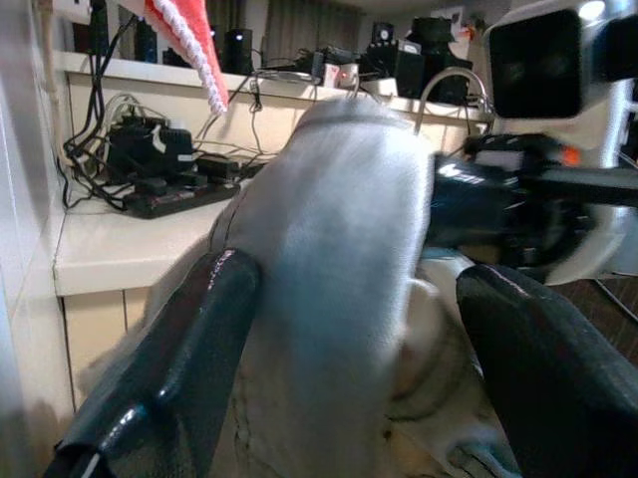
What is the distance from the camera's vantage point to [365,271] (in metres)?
0.092

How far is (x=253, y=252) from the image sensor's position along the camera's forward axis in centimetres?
10.2

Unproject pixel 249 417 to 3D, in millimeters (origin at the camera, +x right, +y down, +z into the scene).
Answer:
(-19, 47, 105)

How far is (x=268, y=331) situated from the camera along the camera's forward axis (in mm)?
98

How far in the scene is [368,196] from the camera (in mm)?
100

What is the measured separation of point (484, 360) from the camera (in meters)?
0.085

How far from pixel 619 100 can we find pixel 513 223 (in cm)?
7.2

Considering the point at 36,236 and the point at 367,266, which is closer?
the point at 367,266

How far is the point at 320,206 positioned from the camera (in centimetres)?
9.9

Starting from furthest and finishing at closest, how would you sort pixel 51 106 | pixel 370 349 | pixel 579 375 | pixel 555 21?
pixel 51 106 > pixel 555 21 > pixel 370 349 > pixel 579 375

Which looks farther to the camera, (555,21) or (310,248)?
(555,21)

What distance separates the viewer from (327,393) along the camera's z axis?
0.091 metres

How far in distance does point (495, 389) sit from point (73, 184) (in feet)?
2.446

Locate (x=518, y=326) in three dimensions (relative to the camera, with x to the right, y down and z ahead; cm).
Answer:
(3.6, 1.6, 7.3)

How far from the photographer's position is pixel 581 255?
0.565 feet

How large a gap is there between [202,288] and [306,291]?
26mm

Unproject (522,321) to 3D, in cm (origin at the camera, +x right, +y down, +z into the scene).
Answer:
(3.6, 1.5, 7.2)

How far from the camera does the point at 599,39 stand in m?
0.145

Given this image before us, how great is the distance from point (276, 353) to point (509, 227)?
98 mm

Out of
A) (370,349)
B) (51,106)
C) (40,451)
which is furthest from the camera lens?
(51,106)

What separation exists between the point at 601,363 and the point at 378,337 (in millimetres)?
40

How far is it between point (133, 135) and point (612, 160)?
32.71 inches

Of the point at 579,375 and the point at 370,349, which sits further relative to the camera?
the point at 370,349
